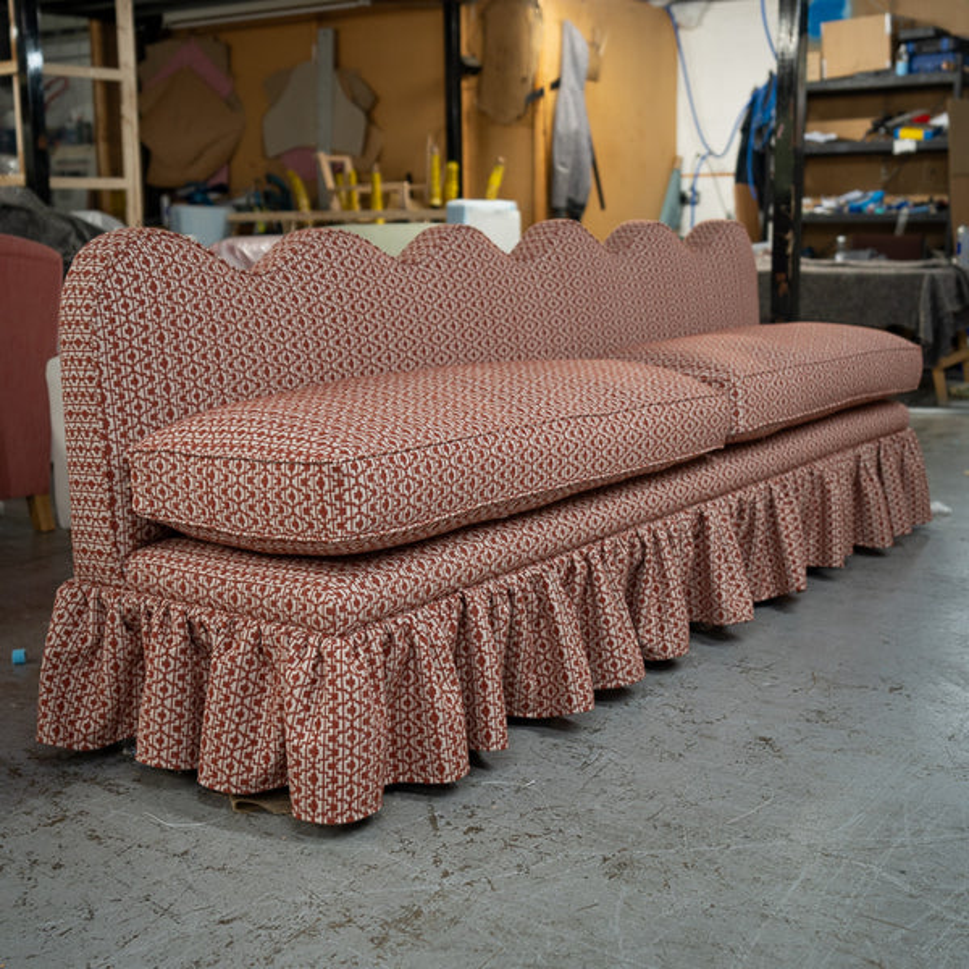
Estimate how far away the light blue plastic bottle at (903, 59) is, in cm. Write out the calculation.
Opposite edges: (903, 44), (901, 75)
Physical size: about 21.2 cm
Size in pixels = sqrt((903 - 901)^2 + (75 - 44)^2) = 31 px
Focal length: about 1170 px
Distance = focal length * physical size / size in pixels = 1170 * 21.2 / 31 = 800.1 cm
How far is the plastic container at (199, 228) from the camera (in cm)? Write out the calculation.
Opposite edges: (169, 225), (229, 225)
Physical size: about 37.2 cm
Size in pixels = 229 - 169 = 60 px
Distance = focal length * physical size / size in pixels = 1170 * 37.2 / 60 = 725.4 cm
